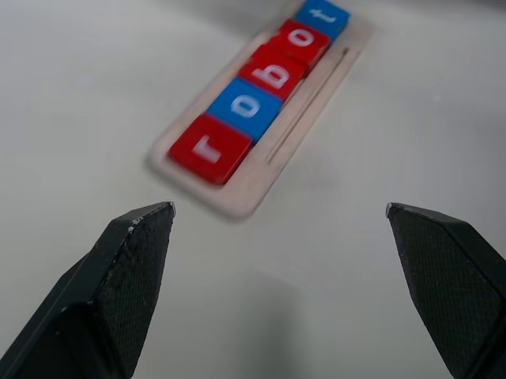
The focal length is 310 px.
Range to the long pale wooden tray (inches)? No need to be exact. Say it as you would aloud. Six inches.
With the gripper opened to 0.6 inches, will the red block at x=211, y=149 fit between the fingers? No.
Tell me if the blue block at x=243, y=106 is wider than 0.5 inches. Yes.
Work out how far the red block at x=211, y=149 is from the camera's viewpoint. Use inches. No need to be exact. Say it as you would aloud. Six inches.
